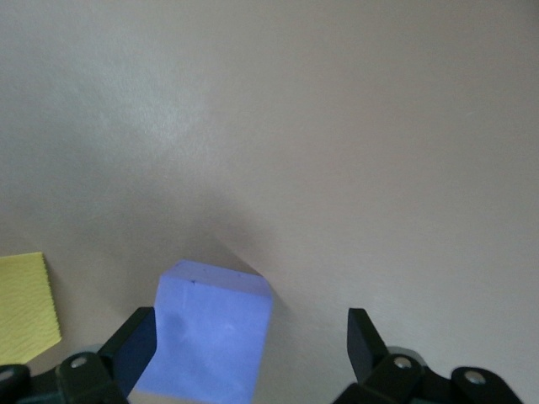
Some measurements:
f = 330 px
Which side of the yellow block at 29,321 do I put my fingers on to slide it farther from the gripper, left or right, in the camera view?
Right
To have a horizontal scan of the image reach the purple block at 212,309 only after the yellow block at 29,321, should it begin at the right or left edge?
Left
